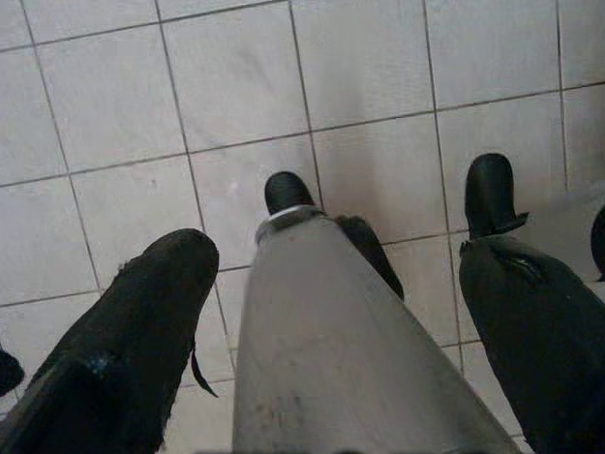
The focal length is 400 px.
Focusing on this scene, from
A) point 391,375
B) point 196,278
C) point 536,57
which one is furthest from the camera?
point 536,57

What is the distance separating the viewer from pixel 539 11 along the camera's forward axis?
1.852 ft

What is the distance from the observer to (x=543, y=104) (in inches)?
23.11

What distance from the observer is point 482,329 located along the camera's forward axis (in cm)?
9.2

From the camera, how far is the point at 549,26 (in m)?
0.568

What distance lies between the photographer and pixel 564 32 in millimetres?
569

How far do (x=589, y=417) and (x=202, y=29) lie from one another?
0.641 m

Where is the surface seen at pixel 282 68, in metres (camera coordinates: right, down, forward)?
(-0.030, -0.237, 0.588)

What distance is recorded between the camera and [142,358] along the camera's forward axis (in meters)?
0.067

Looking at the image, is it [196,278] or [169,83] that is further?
[169,83]

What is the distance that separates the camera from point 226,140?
0.610m

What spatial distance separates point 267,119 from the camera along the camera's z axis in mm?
601

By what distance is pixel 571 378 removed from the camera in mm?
62

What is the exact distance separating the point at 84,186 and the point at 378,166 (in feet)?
1.533

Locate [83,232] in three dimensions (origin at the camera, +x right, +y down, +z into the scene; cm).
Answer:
(-35.9, 1.0, 64.8)

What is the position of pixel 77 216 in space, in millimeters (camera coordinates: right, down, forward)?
(-364, -17, 640)

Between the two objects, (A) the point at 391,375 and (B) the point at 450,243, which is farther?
(B) the point at 450,243

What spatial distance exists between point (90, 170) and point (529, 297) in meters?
0.673

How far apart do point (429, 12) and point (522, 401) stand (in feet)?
2.033

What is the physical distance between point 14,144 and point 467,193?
0.711m

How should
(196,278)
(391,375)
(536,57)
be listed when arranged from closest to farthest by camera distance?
(196,278)
(391,375)
(536,57)

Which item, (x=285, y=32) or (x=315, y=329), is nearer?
(x=315, y=329)

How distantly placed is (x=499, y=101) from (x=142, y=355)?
2.128ft
